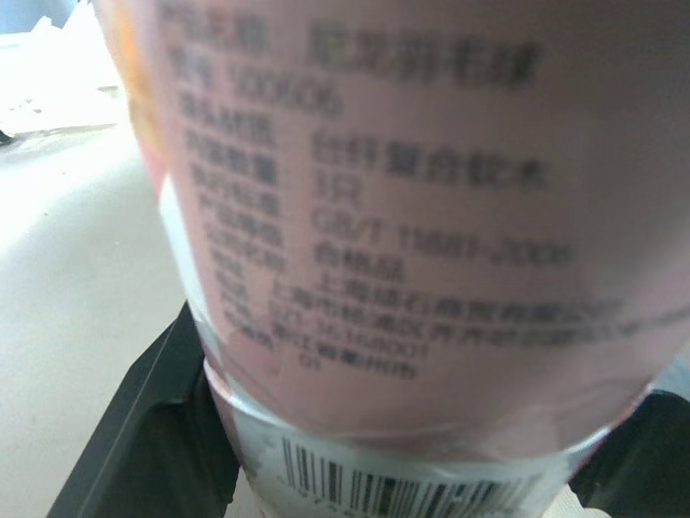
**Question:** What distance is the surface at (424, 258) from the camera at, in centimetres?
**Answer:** Depth: 4.3 centimetres.

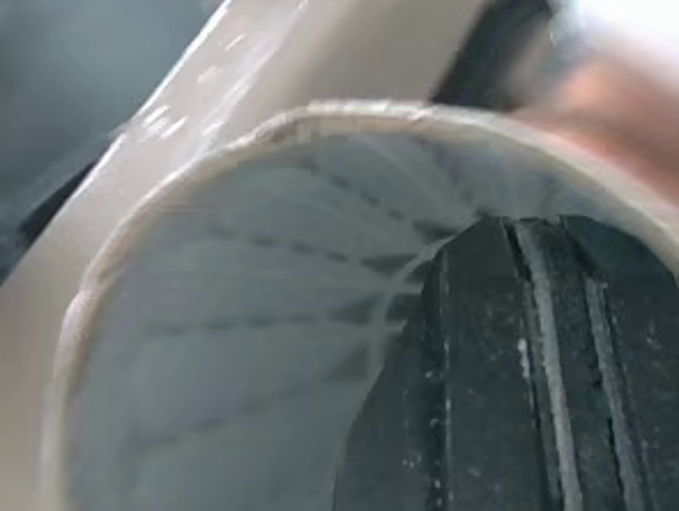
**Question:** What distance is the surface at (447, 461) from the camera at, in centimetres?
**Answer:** Depth: 6.1 centimetres.

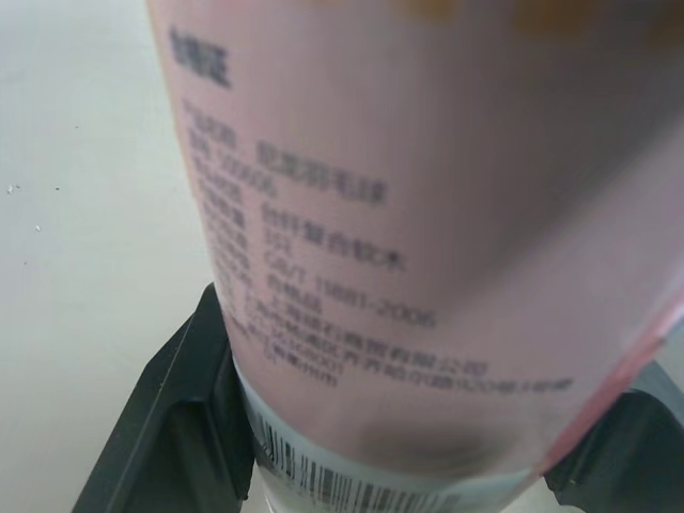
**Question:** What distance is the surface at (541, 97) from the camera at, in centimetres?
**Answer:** Depth: 3.7 centimetres.

